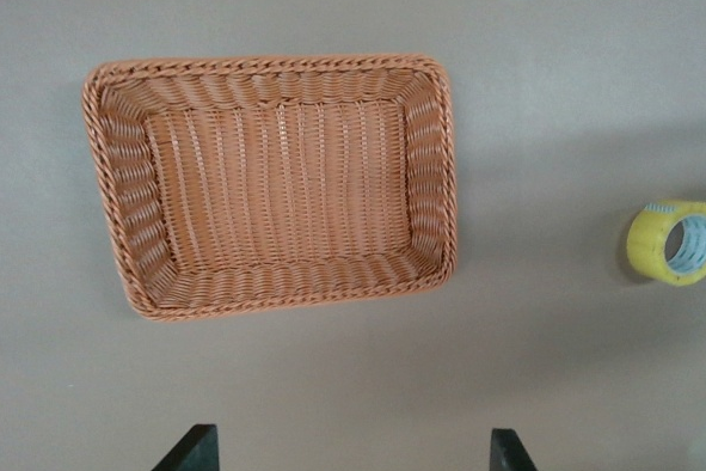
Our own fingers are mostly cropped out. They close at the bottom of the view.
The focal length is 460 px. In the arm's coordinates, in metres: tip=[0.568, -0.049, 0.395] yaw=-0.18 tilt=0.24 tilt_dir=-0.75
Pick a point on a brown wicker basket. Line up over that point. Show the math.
Brown wicker basket: at (268, 181)
Where the gripper would land: (306, 262)
Offset right in the picture ~ -0.037 m
Offset up in the picture ~ 0.093 m
Picture right, in the arm's axes = (cos(yaw), sin(yaw)) = (cos(-0.18), sin(-0.18)) = (0.984, -0.179)
Picture up, in the arm's axes = (-sin(yaw), cos(yaw)) = (0.179, 0.984)
Move = offset right * picture right + offset up * picture up = -0.037 * (0.984, -0.179) + 0.093 * (0.179, 0.984) = (-0.020, 0.098) m
Target = tip + move = (0.568, -0.049) + (-0.020, 0.098) = (0.548, 0.049) m
Length of the move = sqrt((-0.020)**2 + 0.098**2) = 0.100 m
Lined up to begin with (within 0.02 m)? 0.100 >= 0.02, so no
